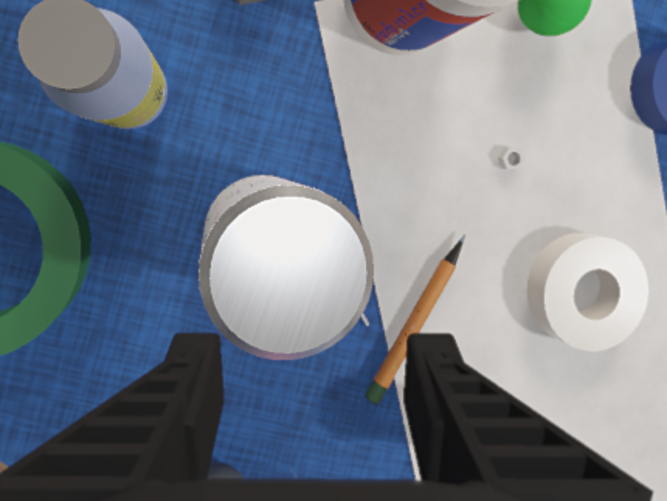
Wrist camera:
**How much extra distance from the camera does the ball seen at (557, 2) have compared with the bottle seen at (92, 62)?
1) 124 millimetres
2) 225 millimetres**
1

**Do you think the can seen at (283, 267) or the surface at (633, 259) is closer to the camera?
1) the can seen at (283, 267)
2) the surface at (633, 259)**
1

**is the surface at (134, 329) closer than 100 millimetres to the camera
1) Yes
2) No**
2

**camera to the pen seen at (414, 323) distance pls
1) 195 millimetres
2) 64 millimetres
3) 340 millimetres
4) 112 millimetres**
3

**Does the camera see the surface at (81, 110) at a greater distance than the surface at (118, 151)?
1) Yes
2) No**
2

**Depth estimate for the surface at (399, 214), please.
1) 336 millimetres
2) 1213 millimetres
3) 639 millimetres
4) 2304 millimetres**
1

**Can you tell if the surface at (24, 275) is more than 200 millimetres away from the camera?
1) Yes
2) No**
1

